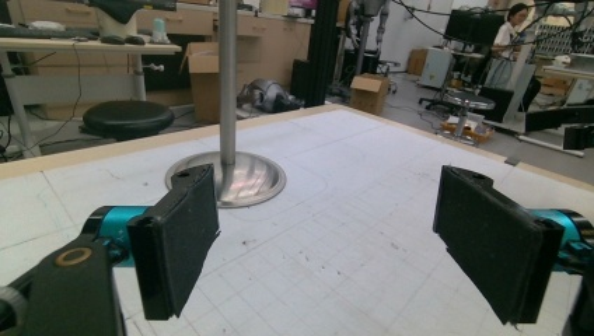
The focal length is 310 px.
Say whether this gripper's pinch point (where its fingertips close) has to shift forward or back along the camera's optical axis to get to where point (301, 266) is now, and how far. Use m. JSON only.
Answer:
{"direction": "forward", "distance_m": 0.149}

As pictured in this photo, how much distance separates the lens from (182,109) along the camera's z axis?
2.583 m

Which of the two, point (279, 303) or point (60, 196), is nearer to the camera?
point (279, 303)

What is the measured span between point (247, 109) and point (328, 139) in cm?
218.3

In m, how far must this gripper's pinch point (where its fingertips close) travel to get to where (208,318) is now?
0.153

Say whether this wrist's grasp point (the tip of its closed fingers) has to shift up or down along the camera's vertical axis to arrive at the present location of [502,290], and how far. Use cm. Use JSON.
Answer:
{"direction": "down", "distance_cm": 2.1}

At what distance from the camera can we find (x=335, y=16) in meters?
1.438

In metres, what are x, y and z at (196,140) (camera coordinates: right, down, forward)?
(-0.160, -0.043, 0.484)

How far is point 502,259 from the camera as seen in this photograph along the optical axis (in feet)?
0.233

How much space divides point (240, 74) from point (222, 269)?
2.884 m

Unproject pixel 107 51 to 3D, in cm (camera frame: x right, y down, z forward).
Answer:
(-82.4, -50.7, 130.8)

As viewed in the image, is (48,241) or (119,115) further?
(119,115)

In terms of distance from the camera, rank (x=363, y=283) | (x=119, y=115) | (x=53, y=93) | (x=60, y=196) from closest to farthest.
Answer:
(x=363, y=283) < (x=60, y=196) < (x=119, y=115) < (x=53, y=93)

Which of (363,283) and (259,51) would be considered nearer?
(363,283)

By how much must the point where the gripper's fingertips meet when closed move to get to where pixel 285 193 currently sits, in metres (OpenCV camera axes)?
(-0.024, 0.024, 0.254)

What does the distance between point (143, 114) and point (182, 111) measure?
147.5 centimetres

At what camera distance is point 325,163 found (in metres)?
0.459

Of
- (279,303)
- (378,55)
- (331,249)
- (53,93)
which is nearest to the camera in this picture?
(279,303)

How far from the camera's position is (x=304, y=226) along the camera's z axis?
12.39 inches

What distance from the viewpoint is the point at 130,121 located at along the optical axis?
1093 mm

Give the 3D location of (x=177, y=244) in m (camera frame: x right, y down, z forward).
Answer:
(-0.028, 0.018, 0.071)

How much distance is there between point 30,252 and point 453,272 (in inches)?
14.19

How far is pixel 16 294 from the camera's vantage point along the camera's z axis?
5.5 centimetres

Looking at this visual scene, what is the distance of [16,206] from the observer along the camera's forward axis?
293 mm

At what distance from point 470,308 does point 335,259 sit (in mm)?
113

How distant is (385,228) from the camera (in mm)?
325

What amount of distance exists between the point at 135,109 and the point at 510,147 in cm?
285.7
